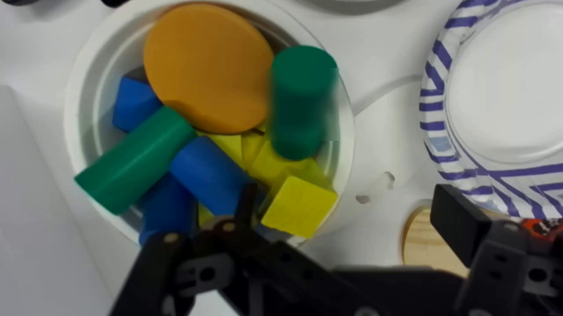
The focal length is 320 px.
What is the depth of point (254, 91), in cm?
16.6
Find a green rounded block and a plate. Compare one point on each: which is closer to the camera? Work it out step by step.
Green rounded block: pixel (116, 180), depth ≈ 16.8 cm
Plate: pixel (491, 110), depth ≈ 20.6 cm
Depths: 16.8 < 20.6
Answer: green rounded block
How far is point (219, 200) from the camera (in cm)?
16.8
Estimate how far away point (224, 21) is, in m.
0.150
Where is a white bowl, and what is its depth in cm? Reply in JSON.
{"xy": [110, 56], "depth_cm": 16.8}
